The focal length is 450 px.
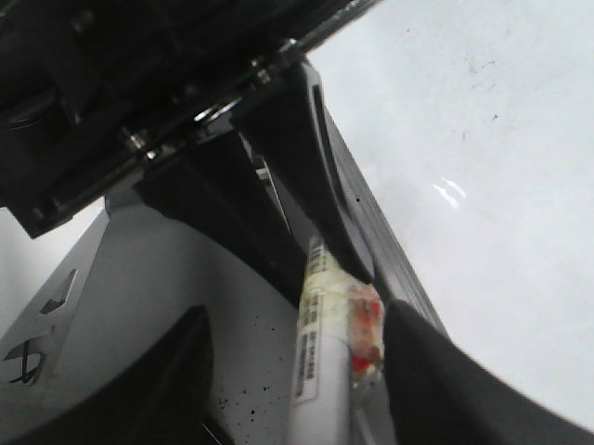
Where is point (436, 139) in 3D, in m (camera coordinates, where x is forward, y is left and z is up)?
(0.299, -0.089, 0.048)

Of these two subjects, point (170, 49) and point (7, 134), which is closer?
point (170, 49)

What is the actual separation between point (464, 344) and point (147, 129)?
0.201m

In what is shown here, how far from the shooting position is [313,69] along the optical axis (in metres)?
0.137

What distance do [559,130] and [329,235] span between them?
17.8cm

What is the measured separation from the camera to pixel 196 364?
3.74 inches

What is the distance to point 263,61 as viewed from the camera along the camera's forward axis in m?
0.133

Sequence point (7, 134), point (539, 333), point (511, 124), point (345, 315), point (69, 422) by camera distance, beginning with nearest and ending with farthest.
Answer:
point (69, 422), point (345, 315), point (7, 134), point (539, 333), point (511, 124)

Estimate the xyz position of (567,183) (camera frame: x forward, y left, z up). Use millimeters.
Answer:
(240, -140, 16)

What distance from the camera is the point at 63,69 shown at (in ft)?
0.398

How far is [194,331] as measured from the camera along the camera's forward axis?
96 millimetres

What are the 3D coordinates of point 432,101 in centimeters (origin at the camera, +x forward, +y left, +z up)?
(31.0, -9.0, 7.6)

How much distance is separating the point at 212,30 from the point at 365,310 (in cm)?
8.4

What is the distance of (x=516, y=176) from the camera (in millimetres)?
258

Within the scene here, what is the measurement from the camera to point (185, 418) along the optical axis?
8.9 centimetres

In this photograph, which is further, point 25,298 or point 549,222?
point 25,298

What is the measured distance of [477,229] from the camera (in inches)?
10.37

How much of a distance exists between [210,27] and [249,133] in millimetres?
32

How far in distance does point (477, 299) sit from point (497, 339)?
0.075 feet

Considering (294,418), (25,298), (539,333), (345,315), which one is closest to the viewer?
(294,418)

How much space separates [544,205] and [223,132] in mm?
186

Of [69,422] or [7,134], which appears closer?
[69,422]

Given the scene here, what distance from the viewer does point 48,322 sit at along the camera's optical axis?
1.542 feet
